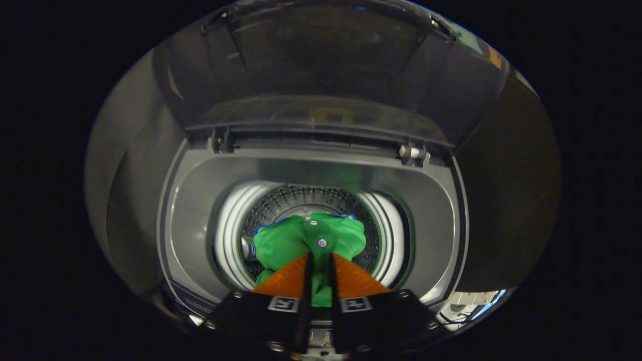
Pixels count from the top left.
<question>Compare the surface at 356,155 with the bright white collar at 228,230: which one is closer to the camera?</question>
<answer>The surface at 356,155.</answer>
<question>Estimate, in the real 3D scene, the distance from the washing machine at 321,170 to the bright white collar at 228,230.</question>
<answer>16.8 centimetres.</answer>
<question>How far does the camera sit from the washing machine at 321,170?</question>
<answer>18.2 centimetres.</answer>
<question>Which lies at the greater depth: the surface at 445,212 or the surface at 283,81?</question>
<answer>The surface at 445,212.</answer>
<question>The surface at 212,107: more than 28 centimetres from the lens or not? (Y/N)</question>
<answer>N.</answer>
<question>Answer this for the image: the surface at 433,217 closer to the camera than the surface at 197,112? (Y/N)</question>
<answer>N.</answer>
